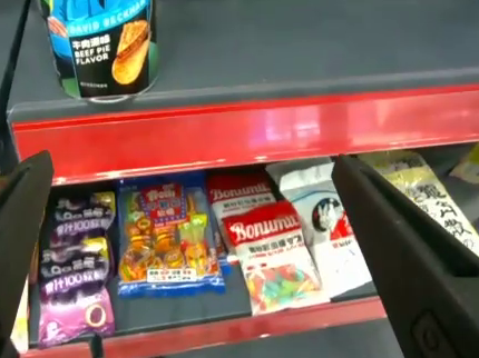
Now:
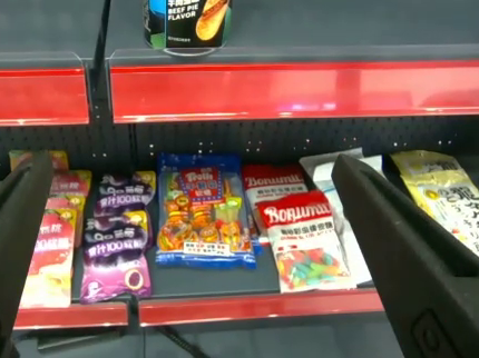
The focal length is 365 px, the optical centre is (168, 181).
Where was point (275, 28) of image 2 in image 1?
[213, 58]
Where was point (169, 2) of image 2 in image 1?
[74, 44]
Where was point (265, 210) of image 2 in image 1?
[232, 227]
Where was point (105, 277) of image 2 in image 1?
[64, 316]
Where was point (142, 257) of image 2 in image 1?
[103, 290]
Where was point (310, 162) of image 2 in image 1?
[276, 170]
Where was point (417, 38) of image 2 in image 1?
[373, 62]
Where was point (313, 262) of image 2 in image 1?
[284, 280]
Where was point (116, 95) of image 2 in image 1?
[23, 156]
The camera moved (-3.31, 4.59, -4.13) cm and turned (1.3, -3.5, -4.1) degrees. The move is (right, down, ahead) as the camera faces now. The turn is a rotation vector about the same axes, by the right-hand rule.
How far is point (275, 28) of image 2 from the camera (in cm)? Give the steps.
Same point in image 1: (213, 58)
Lens distortion: small
Corrected for the turn = (213, 58) rotated by (-1.3, 3.5, 4.1) degrees = (244, 70)
Shift in y = 70 - 28 = 42 px
Pixels from centre = 70 - 181 = -111 px
Depth = (focal length · move down - pixels from centre · move ahead) / shift = (365 · 4.59 - (-111) · (-4.13)) / 42 = (1675.35 - 458.43) / 42 = 1216.92 / 42 = 29.0 cm
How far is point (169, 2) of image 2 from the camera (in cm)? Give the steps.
Same point in image 1: (74, 44)
Lens distortion: small
Corrected for the turn = (74, 44) rotated by (-1.3, 3.5, 4.1) degrees = (108, 50)
Shift in x = 108 - 169 = -61 px
Pixels from centre = 108 - 168 = -60 px
Depth = (focal length · move right - pixels from centre · move ahead) / shift = (365 · (-3.31) - (-60) · (-4.13)) / (-61) = (-1208.15 - 247.8) / (-61) = -1455.95 / (-61) = 23.9 cm
